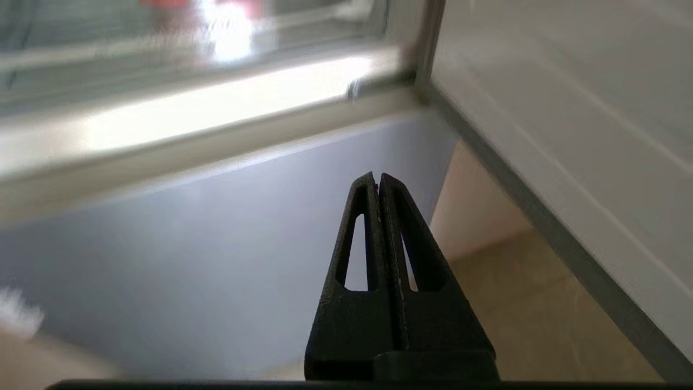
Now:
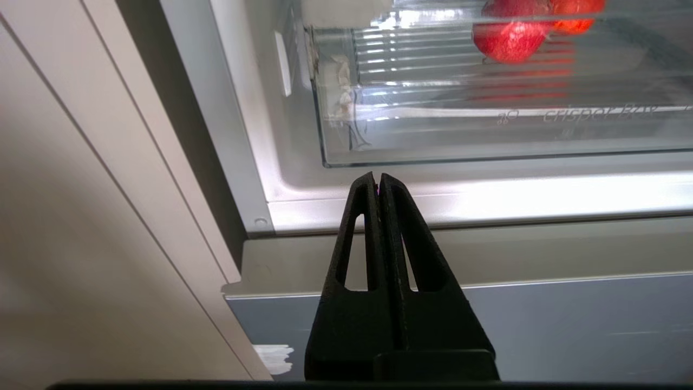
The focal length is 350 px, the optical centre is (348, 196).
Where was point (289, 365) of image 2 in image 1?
[35, 310]
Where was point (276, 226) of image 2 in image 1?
out of view
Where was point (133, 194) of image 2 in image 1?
out of view
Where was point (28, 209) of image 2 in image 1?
out of view
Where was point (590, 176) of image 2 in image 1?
[216, 83]
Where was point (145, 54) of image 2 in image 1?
out of view
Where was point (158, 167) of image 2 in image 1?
out of view
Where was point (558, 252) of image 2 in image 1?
[208, 148]
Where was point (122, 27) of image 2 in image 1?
out of view
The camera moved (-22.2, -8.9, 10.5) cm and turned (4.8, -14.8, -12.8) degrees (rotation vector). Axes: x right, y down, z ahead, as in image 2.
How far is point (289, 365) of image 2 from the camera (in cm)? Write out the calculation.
Same point in image 1: (35, 310)
Lens distortion: small
Corrected for the turn = (35, 310) rotated by (-4.8, 14.8, 12.8) degrees = (148, 267)
Shift in x = 148 - 289 = -141 px
Pixels from centre = 148 - 348 = -200 px
Depth = (focal length · move right - pixels from centre · move ahead) / shift = (350 · (-22.2) - (-200) · 10.5) / (-141) = (-7770 - (-2100)) / (-141) = -5670 / (-141) = 40.2 cm
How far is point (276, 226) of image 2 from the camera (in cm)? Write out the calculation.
Same point in image 1: out of view, so can't triangulate
Depth ≈ 32.1 cm
